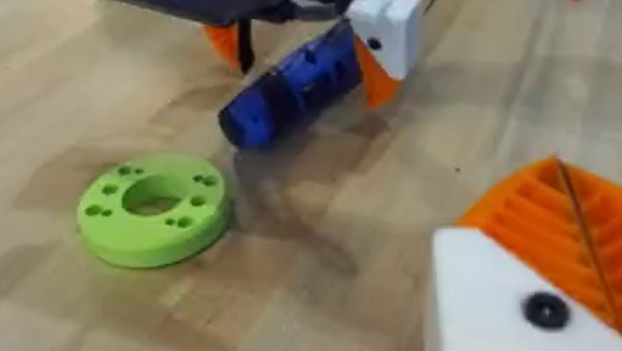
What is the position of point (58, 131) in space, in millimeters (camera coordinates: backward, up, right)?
(-506, 33, -185)

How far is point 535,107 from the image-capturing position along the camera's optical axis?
50.4 cm

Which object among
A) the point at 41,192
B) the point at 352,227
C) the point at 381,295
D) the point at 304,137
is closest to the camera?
the point at 381,295

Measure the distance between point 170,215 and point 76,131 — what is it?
154 millimetres

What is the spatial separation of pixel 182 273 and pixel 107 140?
0.155 m

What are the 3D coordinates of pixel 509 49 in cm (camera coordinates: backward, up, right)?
(-58.0, 11.9, 18.7)

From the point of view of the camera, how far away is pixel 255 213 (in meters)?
0.422

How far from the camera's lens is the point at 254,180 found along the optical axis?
448mm

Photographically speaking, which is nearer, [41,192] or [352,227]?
[352,227]

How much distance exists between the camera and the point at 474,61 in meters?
0.564

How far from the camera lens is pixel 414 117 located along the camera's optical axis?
1.641 feet

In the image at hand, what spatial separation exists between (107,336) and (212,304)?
5.4 centimetres

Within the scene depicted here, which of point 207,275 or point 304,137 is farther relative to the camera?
point 304,137

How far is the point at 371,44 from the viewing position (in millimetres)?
430

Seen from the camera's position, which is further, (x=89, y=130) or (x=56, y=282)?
(x=89, y=130)

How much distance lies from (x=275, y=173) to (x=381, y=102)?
0.317 ft

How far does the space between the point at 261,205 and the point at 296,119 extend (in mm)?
83

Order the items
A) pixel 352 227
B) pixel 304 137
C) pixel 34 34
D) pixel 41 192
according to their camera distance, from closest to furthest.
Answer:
pixel 352 227 < pixel 41 192 < pixel 304 137 < pixel 34 34

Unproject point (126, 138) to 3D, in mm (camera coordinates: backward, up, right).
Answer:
(-494, 27, -134)

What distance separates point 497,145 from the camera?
46.6 cm

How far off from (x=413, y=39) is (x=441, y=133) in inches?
3.44

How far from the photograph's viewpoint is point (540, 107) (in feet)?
1.652

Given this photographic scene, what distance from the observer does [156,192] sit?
1.414 feet
